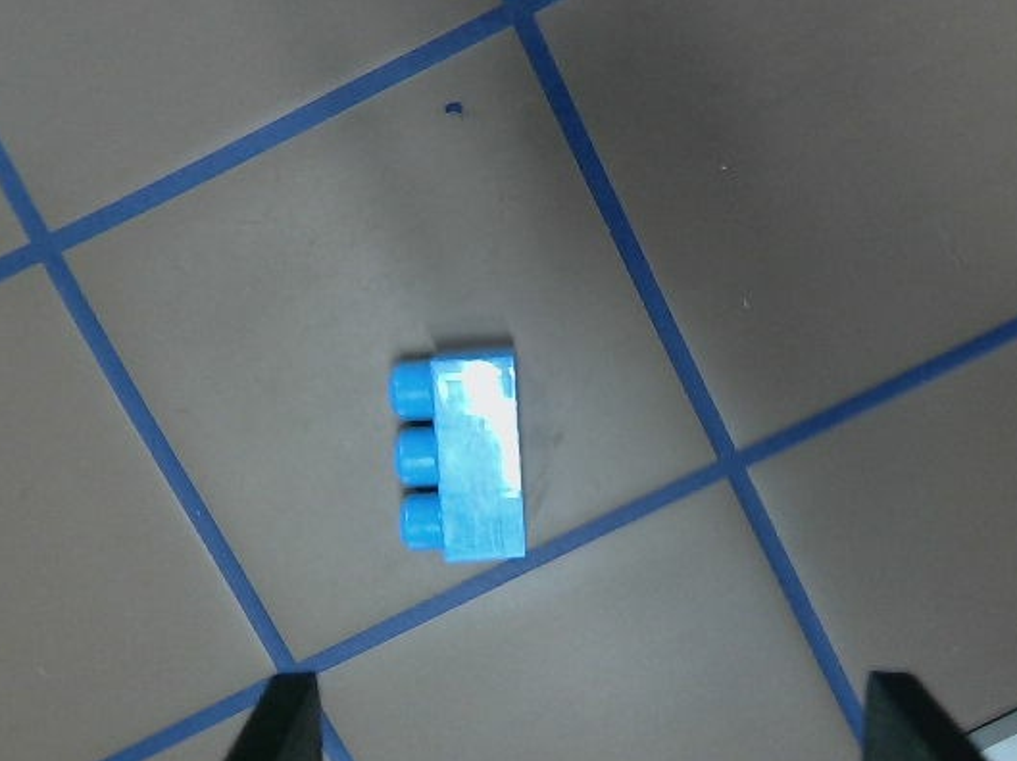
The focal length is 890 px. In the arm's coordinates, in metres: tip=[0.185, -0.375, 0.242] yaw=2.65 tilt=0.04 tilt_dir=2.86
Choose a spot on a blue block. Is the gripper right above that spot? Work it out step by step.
Blue block: pixel (460, 454)
Where the gripper would land: (536, 439)
Offset right in the image ≈ -0.033 m
Offset up in the image ≈ 0.000 m
Image right, in the arm's axes = (cos(yaw), sin(yaw)) = (cos(2.65), sin(2.65)) = (-0.882, 0.472)
Image up, in the arm's axes = (-sin(yaw), cos(yaw)) = (-0.472, -0.882)
Move = offset right * image right + offset up * image up = -0.033 * (-0.882, 0.472) + 0.000 * (-0.472, -0.882) = (0.029, -0.016) m
Target = tip + move = (0.185, -0.375) + (0.029, -0.016) = (0.214, -0.391) m
Length of the move = sqrt(0.029^2 + (-0.016)^2) = 0.033 m
Lined up (within 0.02 m)? 0.033 >= 0.02, so no
